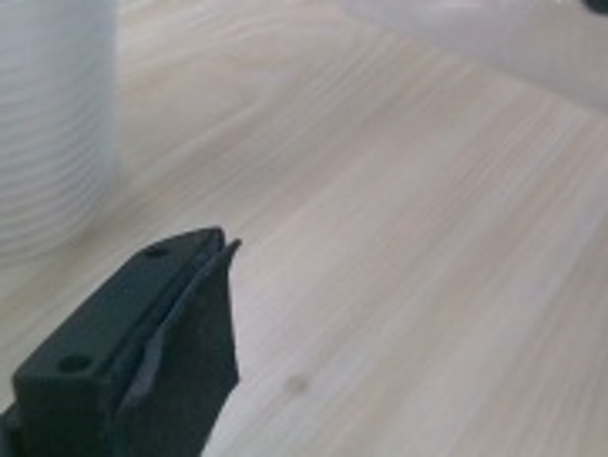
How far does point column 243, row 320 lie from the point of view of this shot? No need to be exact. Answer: Its depth is about 0.20m.
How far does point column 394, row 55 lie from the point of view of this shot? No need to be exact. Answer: Its depth is about 0.30m.
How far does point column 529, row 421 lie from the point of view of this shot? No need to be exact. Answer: Its depth is about 0.20m.
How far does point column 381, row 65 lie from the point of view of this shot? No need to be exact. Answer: Its depth is about 0.29m.
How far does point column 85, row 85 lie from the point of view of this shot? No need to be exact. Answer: Its depth is about 0.18m.
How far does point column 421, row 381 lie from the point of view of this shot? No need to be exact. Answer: Its depth is about 0.20m.
